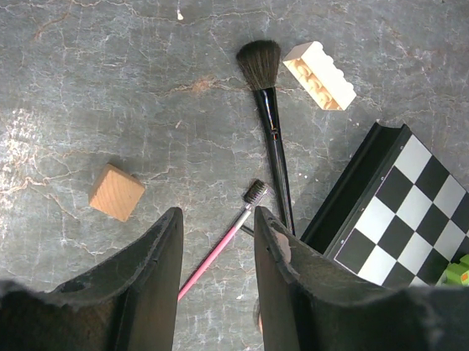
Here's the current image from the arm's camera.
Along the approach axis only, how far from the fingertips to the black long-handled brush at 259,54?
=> Still 17.9 centimetres.
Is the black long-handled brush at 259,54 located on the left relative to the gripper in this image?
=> no
